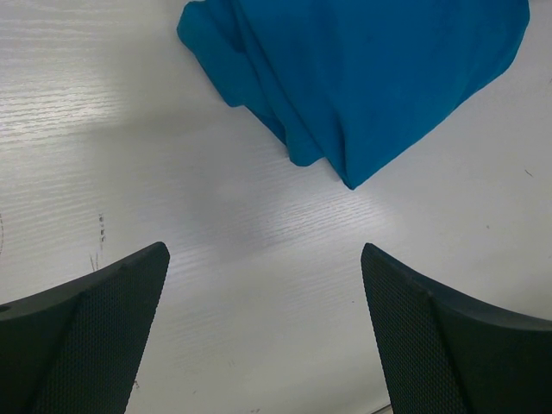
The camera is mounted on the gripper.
**Question:** In terms of distance to the camera, which is greater: the spot at pixel (x=527, y=120) or the spot at pixel (x=271, y=102)?
A. the spot at pixel (x=271, y=102)
B. the spot at pixel (x=527, y=120)
**Answer:** B

**Question:** Would you say the spot at pixel (x=125, y=316) or the spot at pixel (x=89, y=191) is farther from the camera?
A. the spot at pixel (x=89, y=191)
B. the spot at pixel (x=125, y=316)
**Answer:** A

**Question:** Range to the spot at pixel (x=398, y=315)?
A. 10.3 centimetres
B. 16.5 centimetres
**Answer:** A

**Question:** How far does the spot at pixel (x=125, y=316) sit from the spot at pixel (x=271, y=102)?
A. 3.3 centimetres
B. 15.1 centimetres
C. 7.1 centimetres
D. 32.4 centimetres
**Answer:** B

**Question:** depth of the spot at pixel (x=495, y=60)
A. 39.8 centimetres
B. 24.6 centimetres
C. 9.4 centimetres
D. 15.2 centimetres
**Answer:** B

**Question:** Tell me the distance from the viewpoint to the spot at pixel (x=235, y=240).
A. 25.6 centimetres
B. 16.5 centimetres
**Answer:** A

